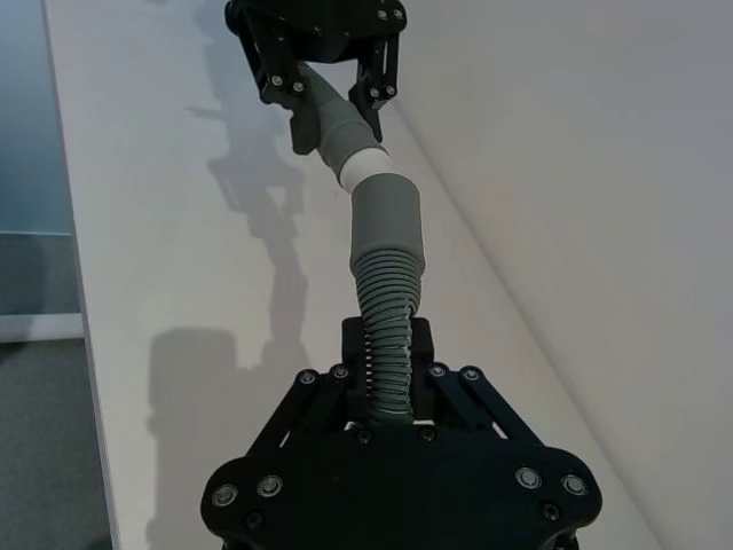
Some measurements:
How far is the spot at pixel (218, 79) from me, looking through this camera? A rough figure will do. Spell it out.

Five hundred twenty-seven millimetres

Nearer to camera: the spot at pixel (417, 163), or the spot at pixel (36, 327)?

The spot at pixel (417, 163)

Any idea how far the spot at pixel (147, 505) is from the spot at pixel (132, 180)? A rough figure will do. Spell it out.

Two hundred sixty-nine millimetres

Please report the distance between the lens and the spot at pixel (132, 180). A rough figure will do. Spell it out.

Three hundred ninety-six millimetres

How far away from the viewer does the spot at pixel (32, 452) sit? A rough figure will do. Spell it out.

One thousand twenty-four millimetres

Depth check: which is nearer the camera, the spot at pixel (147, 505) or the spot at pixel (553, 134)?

The spot at pixel (147, 505)

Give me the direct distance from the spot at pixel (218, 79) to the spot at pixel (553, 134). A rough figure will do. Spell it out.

Four hundred two millimetres

